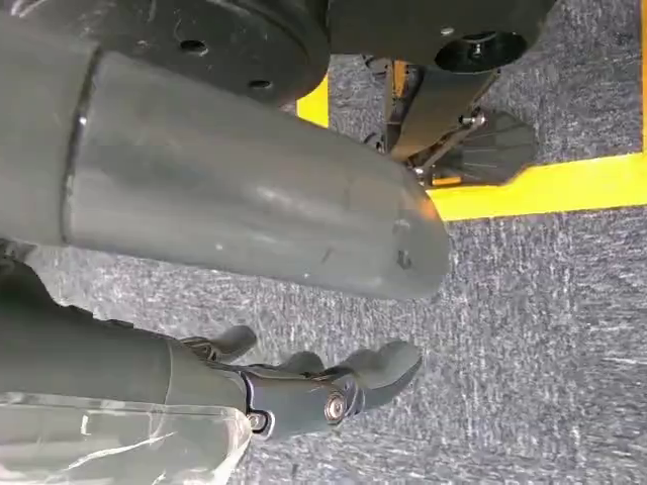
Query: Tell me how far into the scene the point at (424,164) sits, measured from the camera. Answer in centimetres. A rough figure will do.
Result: I'd estimate 55 centimetres.
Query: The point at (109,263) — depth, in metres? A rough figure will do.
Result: It's about 0.94 metres away.
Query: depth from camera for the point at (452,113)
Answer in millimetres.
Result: Its depth is about 359 millimetres.
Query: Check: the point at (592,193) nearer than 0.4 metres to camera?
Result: no
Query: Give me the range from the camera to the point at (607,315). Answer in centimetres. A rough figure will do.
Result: Estimated at 51 centimetres.
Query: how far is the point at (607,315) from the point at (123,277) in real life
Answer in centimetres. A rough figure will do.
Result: About 85 centimetres, straight-line.
